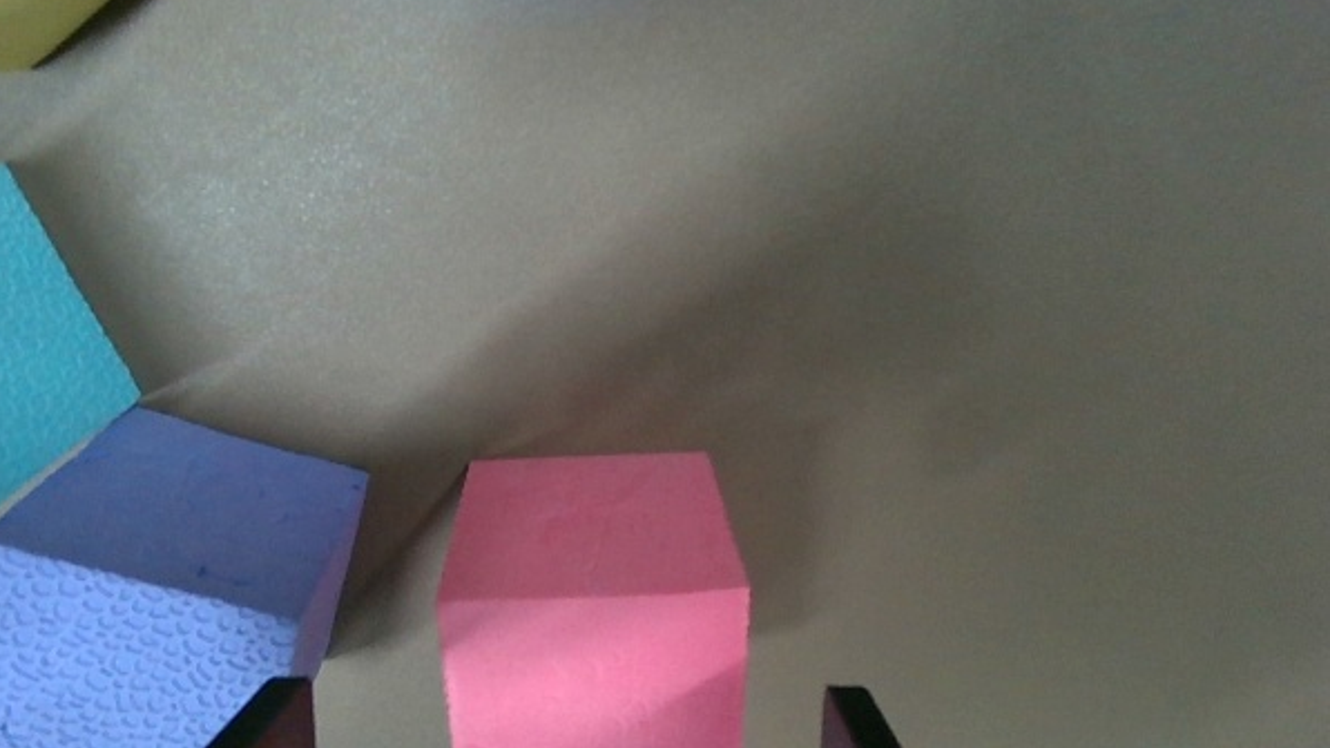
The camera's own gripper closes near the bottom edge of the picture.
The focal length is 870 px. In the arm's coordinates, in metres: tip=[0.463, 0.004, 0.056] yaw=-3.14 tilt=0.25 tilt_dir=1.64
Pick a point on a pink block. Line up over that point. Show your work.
Pink block: pixel (594, 595)
Spot straight below the gripper: (569, 707)
Gap right in the image ≈ 0.006 m
Gap up in the image ≈ 0.026 m
Image right, in the arm's axes = (cos(yaw), sin(yaw)) = (cos(-3.14), sin(-3.14)) = (-1.000, -0.002)
Image up, in the arm's axes = (-sin(yaw), cos(yaw)) = (0.002, -1.000)
Move = gap right × image right + gap up × image up = 0.006 × (-1.000, -0.002) + 0.026 × (0.002, -1.000) = (-0.006, -0.026) m
New position = tip + move = (0.463, 0.004) + (-0.006, -0.026) = (0.457, -0.022) m
Distance to move = √((-0.006)² + (-0.026)²) = 0.027 m
Already lined up (within 0.02 m)? 0.027 ≥ 0.02, so no
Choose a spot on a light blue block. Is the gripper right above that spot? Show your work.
Light blue block: pixel (14, 371)
Spot straight below the gripper: (569, 707)
Gap right in the image ≈ -0.108 m
Gap up in the image ≈ 0.065 m
Image right, in the arm's axes = (cos(yaw), sin(yaw)) = (cos(-3.14), sin(-3.14)) = (-1.000, -0.002)
Image up, in the arm's axes = (-sin(yaw), cos(yaw)) = (0.002, -1.000)
Move = gap right × image right + gap up × image up = -0.108 × (-1.000, -0.002) + 0.065 × (0.002, -1.000) = (0.108, -0.065) m
New position = tip + move = (0.463, 0.004) + (0.108, -0.065) = (0.571, -0.061) m
Distance to move = √(0.108² + (-0.065)²) = 0.126 m
Lined up (within 0.02 m)? 0.126 ≥ 0.02, so no
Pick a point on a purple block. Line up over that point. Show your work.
Purple block: pixel (166, 577)
Spot straight below the gripper: (569, 707)
Gap right in the image ≈ -0.073 m
Gap up in the image ≈ 0.032 m
Image right, in the arm's axes = (cos(yaw), sin(yaw)) = (cos(-3.14), sin(-3.14)) = (-1.000, -0.002)
Image up, in the arm's axes = (-sin(yaw), cos(yaw)) = (0.002, -1.000)
Move = gap right × image right + gap up × image up = -0.073 × (-1.000, -0.002) + 0.032 × (0.002, -1.000) = (0.073, -0.032) m
New position = tip + move = (0.463, 0.004) + (0.073, -0.032) = (0.536, -0.028) m
Distance to move = √(0.073² + (-0.032)²) = 0.080 m
Already lined up (within 0.02 m)? 0.080 ≥ 0.02, so no
